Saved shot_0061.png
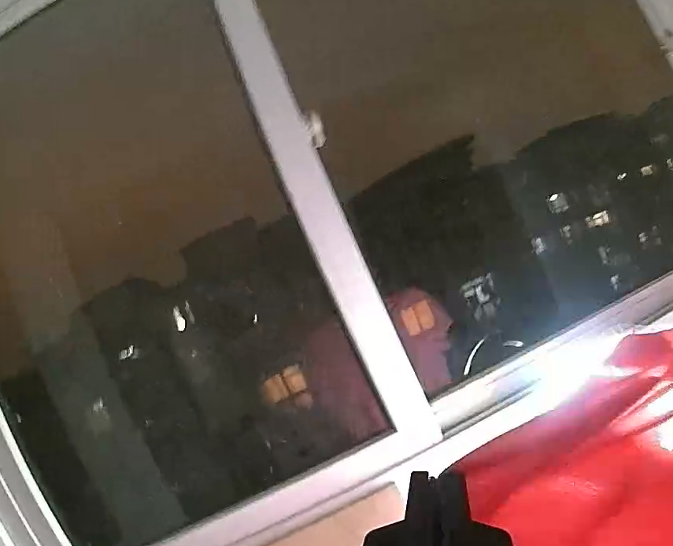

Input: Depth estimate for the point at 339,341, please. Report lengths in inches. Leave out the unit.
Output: 22.4
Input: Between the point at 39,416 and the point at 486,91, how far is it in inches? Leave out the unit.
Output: 29.6
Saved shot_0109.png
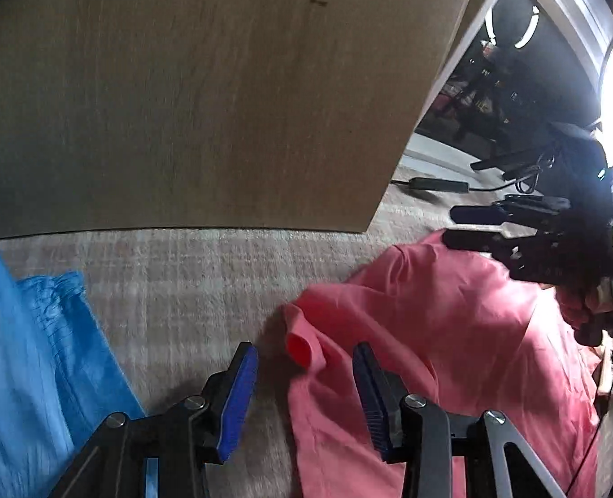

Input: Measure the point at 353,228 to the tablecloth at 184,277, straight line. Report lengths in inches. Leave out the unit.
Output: 5.3
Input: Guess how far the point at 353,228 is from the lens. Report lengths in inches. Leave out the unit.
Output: 8.8
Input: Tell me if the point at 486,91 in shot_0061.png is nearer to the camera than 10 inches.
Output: no
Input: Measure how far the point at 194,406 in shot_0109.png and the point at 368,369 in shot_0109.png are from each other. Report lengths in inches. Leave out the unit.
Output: 2.5
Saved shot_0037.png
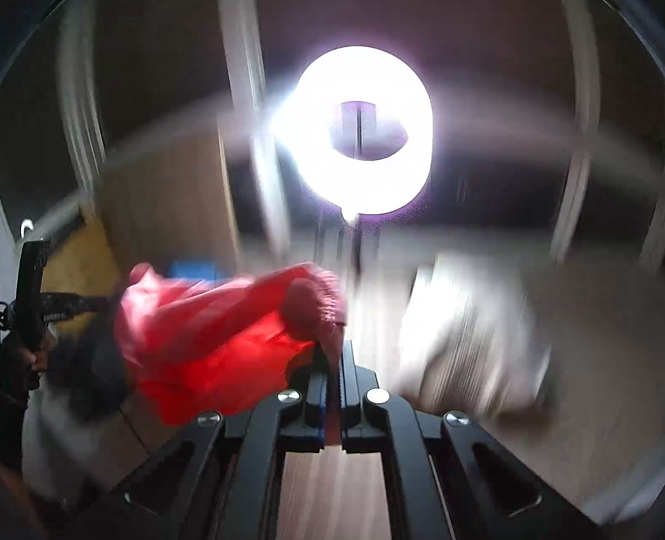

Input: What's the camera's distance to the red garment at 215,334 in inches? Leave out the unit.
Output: 5.3
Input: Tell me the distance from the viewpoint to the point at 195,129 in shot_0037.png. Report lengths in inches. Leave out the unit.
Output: 19.7
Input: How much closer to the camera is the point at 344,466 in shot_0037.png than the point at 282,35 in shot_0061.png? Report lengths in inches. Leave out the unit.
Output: 13.6
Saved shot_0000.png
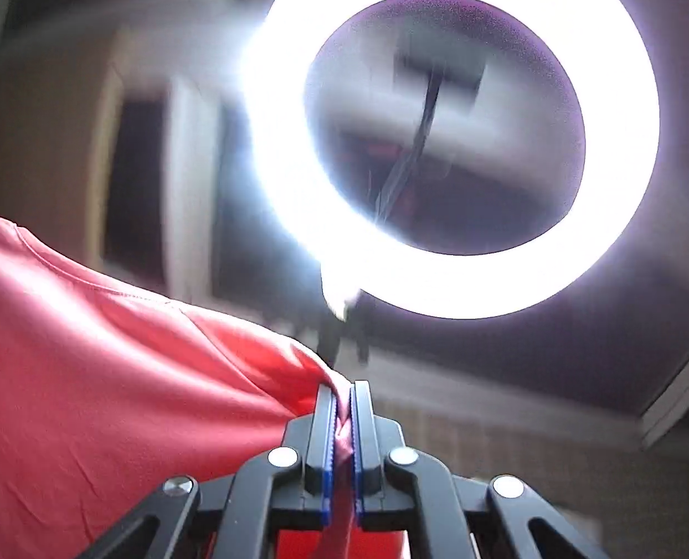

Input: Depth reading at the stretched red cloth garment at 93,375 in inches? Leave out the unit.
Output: 4.0
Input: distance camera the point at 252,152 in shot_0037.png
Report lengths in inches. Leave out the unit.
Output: 21.9
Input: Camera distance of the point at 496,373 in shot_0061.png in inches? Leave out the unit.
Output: 24.3
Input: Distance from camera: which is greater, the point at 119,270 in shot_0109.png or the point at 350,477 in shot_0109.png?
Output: point at 119,270 in shot_0109.png
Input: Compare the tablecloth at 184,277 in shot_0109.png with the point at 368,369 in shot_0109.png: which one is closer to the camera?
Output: point at 368,369 in shot_0109.png
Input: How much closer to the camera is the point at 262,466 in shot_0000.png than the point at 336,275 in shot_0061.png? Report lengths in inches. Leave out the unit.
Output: 19.4
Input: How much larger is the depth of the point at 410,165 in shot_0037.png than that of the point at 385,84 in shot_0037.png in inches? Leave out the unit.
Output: 3.0
